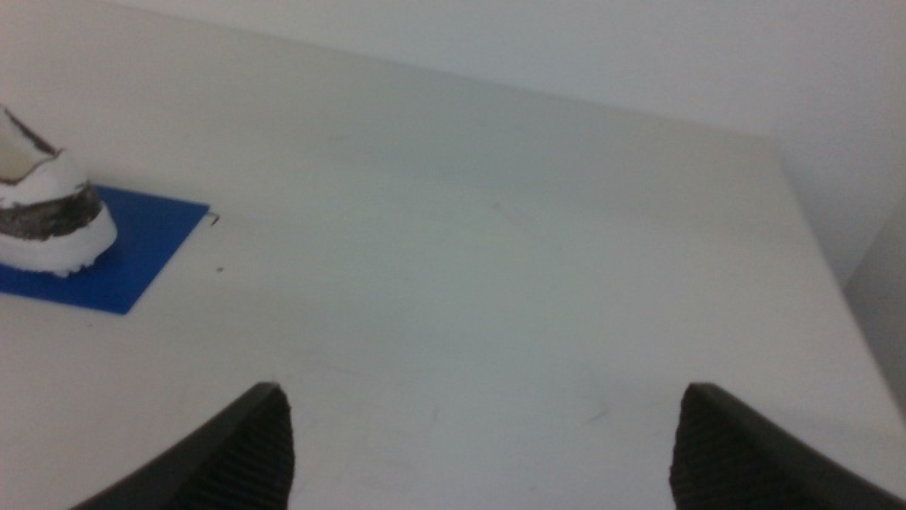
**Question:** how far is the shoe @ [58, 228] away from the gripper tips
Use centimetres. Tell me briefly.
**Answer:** 28.4 cm away.

